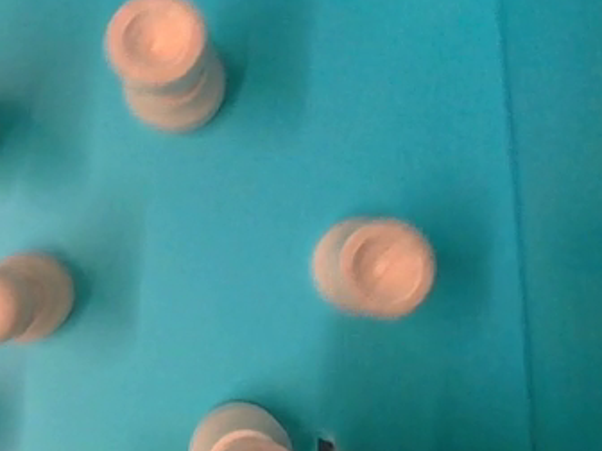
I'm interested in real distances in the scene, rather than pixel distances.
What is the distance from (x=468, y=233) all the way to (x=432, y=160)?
14 mm

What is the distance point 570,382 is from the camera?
12.0cm

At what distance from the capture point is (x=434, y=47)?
139 millimetres

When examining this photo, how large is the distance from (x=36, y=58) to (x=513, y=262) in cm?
9.2

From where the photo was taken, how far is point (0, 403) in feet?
0.43

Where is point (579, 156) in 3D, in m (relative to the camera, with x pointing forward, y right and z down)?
(0.109, 0.039, -0.010)

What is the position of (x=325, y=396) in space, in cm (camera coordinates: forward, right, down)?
(13.5, 0.4, 3.0)

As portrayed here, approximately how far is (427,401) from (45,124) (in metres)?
0.08

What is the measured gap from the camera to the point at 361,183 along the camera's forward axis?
137mm

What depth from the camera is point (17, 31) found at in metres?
0.13

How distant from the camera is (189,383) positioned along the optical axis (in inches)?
5.24

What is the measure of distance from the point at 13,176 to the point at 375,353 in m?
0.07

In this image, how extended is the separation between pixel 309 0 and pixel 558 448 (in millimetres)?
87

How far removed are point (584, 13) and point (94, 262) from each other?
3.41 inches

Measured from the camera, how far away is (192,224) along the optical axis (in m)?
0.14

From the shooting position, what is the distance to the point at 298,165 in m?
0.14

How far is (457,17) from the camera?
0.14 meters

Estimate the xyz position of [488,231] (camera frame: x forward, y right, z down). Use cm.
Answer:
(13.8, 3.3, 0.1)
